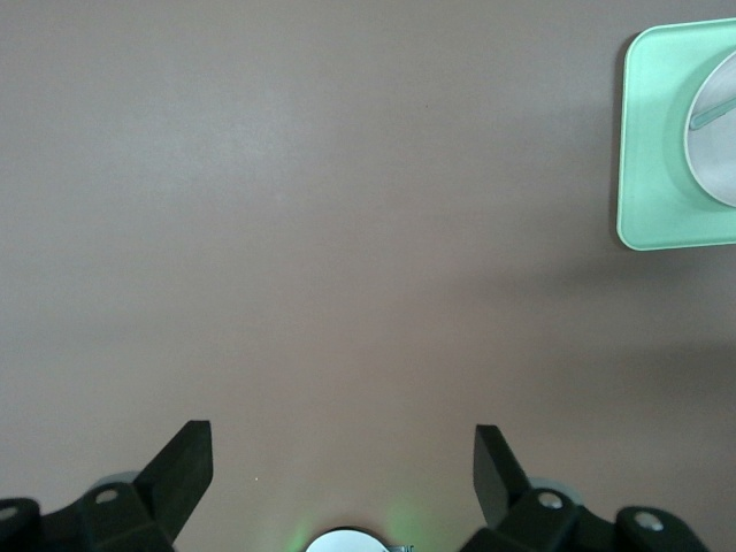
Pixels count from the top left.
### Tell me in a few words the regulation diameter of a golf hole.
4.25 inches (108 mm)

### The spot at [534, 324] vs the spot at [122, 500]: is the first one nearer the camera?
no

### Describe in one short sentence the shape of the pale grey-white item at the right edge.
It looks round, though part of it is cut off by the edge of the photo.

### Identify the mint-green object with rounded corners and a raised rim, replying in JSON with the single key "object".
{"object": "tray"}

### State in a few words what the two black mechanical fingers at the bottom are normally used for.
gripping and holding objects

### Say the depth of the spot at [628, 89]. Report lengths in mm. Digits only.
536

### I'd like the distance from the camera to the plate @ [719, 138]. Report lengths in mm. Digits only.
545

